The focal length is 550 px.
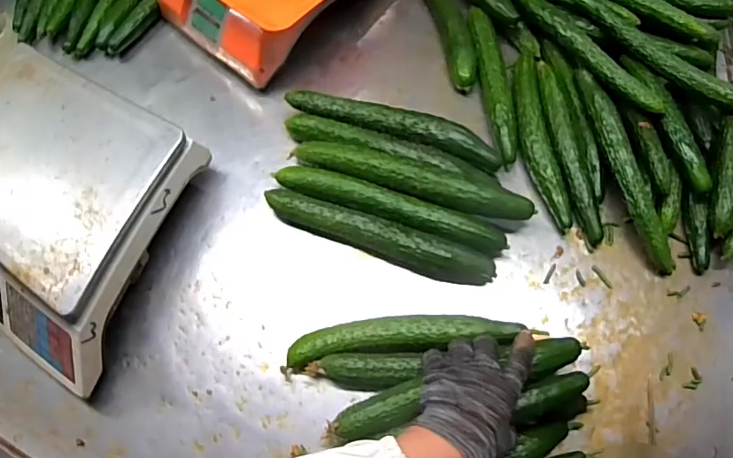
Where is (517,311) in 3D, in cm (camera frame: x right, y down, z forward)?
(15.9, 9.2, 56.7)

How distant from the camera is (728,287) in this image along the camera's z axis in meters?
0.561

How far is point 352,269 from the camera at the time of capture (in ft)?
1.960

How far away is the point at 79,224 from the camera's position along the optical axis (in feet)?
1.616

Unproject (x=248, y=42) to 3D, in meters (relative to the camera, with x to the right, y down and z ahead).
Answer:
(-0.148, -0.216, 0.618)

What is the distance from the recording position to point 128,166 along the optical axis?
20.29 inches

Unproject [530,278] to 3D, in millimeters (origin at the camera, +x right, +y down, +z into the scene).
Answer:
(179, 57, 584)

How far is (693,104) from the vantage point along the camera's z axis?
2.004ft

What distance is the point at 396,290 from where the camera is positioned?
1.913 ft

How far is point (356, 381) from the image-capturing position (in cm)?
52.6

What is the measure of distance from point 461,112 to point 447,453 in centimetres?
42.6

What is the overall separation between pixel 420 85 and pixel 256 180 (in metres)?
0.243

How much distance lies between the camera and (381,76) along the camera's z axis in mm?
687

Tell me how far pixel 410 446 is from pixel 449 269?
213 mm

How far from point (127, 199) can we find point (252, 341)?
0.631 feet

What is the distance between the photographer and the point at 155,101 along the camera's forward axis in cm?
68.2

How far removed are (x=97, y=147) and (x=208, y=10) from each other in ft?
0.804

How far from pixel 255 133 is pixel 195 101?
103 millimetres
